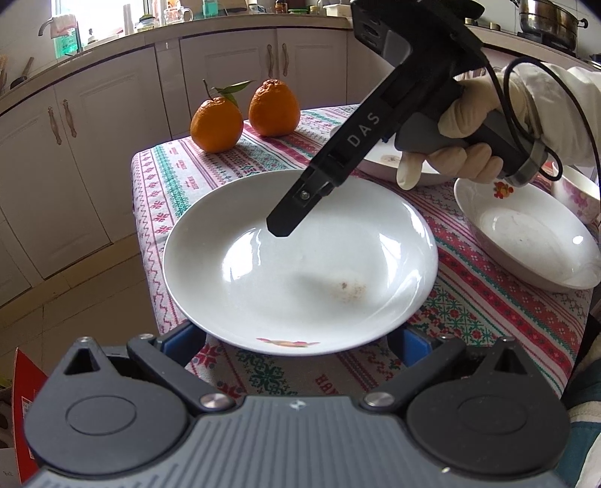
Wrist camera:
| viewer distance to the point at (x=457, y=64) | 0.121 metres. |
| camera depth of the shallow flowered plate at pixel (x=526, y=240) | 0.207 metres. |
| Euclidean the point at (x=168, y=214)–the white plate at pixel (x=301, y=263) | 0.161 metres. |
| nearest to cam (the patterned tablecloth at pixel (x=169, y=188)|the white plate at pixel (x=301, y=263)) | The white plate. |
